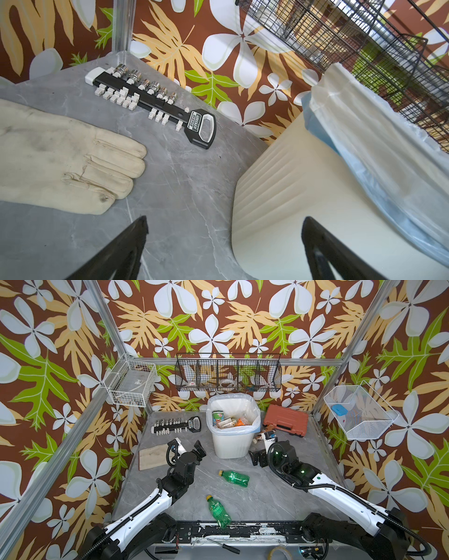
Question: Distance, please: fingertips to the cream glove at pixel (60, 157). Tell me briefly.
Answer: Measured at the fingertips, my distance to the cream glove at pixel (60, 157) is 11.1 inches.

